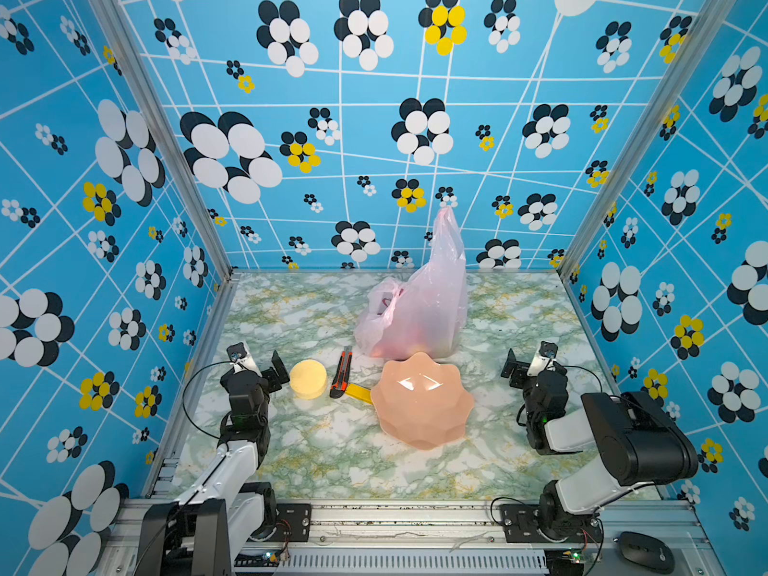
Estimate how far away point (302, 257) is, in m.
1.228
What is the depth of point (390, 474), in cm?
82.0
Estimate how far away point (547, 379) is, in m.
0.729
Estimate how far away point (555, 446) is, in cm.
66.8
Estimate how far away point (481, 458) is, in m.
0.841
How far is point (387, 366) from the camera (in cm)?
93.4
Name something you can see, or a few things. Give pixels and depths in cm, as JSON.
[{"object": "pink plastic bag", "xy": [421, 313], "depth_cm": 90.1}, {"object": "pink scalloped fruit plate", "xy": [420, 401], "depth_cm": 92.7}, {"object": "yellow flat piece", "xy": [356, 391], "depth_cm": 93.8}]
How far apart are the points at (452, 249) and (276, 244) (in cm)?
62.6
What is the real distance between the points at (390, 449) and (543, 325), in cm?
60.4
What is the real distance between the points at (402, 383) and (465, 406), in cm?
17.1
